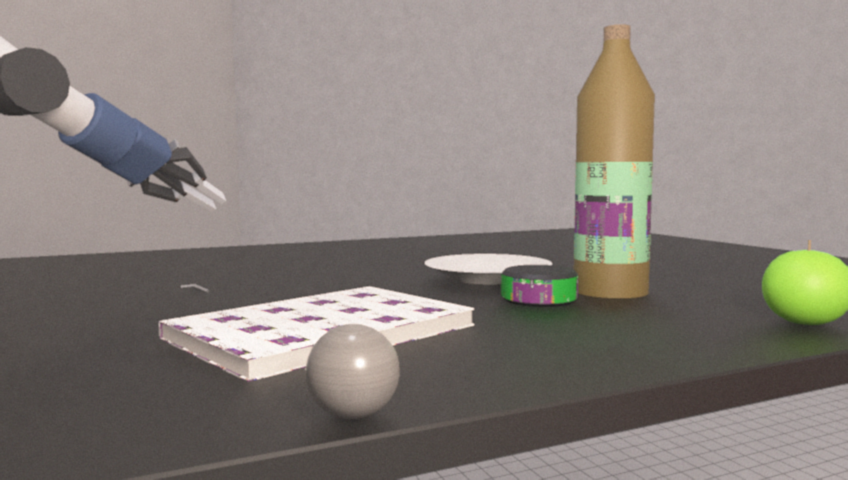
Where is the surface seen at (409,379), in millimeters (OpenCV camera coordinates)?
(-10, 100, 465)

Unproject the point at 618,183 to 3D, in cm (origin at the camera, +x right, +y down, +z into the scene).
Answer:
(21.9, -6.4, 73.1)

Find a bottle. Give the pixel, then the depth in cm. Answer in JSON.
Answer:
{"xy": [614, 173], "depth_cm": 73.1}

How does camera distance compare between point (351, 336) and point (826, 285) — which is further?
point (826, 285)

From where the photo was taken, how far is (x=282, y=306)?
2.087 feet

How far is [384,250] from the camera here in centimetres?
118.8

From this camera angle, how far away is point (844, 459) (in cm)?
175.1

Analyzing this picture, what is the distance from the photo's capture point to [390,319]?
57.9 cm

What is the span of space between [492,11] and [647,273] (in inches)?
131.82

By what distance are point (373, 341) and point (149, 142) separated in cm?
56.0

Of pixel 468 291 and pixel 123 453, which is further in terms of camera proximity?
pixel 468 291

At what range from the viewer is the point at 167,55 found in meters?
3.75

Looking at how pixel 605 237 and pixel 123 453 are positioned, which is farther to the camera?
pixel 605 237

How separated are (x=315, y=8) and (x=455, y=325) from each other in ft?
12.91

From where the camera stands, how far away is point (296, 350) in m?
0.49

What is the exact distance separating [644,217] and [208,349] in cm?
49.5

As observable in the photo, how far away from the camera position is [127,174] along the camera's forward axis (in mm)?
824

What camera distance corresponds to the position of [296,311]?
613mm

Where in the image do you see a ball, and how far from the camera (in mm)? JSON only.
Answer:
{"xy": [352, 371], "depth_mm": 366}
